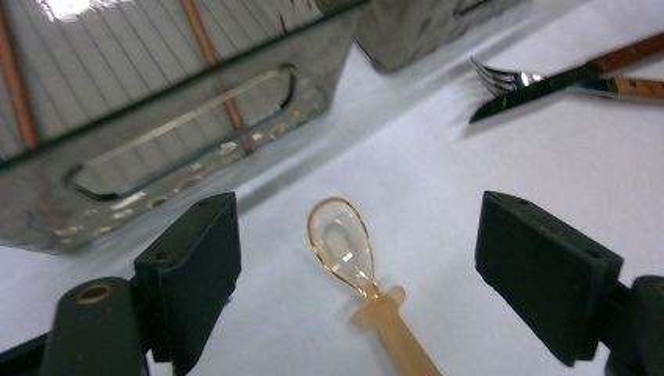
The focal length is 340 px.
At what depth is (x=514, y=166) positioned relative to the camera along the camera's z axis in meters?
0.197

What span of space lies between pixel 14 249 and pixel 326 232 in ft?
0.437

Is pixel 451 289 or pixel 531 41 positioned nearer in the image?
pixel 451 289

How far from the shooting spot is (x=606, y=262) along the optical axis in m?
0.063

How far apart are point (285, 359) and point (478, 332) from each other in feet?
0.304

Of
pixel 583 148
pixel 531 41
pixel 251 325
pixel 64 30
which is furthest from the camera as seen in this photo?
pixel 531 41

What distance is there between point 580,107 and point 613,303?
204 mm

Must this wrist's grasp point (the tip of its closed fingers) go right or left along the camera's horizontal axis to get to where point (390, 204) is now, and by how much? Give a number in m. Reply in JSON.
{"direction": "right", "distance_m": 0.021}

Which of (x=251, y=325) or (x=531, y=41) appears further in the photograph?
(x=531, y=41)

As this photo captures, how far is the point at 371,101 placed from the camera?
0.196 m

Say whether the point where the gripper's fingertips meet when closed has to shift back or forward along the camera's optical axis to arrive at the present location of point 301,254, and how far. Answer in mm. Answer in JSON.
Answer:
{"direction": "forward", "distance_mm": 49}

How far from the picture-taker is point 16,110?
15.7 cm

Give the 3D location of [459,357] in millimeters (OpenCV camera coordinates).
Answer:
(60, 80, 159)

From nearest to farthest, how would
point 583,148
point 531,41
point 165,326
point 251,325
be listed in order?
point 165,326 → point 251,325 → point 583,148 → point 531,41

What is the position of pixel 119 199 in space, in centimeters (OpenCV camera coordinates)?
(-8.0, 0.4, 12.7)

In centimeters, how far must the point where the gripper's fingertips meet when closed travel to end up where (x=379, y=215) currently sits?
6.4

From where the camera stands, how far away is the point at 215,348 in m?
0.145

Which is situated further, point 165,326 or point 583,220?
point 583,220

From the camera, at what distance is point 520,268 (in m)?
0.083

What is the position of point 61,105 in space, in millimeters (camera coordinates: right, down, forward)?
(-132, -40, 165)

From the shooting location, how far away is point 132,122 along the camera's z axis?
0.096 m

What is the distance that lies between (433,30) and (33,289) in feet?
0.728

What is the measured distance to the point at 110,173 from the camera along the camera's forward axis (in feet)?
0.371

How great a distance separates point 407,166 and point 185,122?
0.115 metres

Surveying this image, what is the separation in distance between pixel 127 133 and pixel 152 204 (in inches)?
2.33

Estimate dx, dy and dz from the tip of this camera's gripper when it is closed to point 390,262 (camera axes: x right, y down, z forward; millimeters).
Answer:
(20, 29, 55)

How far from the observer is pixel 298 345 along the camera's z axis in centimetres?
15.0
